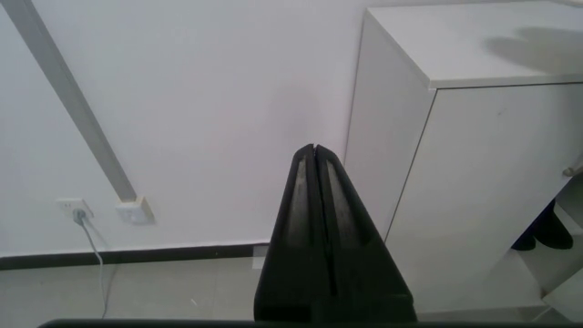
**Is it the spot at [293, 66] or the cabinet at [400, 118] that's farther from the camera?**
the spot at [293, 66]

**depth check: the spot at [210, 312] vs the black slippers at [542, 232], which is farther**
the spot at [210, 312]

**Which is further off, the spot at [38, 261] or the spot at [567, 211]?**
the spot at [38, 261]

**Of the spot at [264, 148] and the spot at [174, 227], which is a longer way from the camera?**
the spot at [174, 227]

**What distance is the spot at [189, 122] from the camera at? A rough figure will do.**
28 in

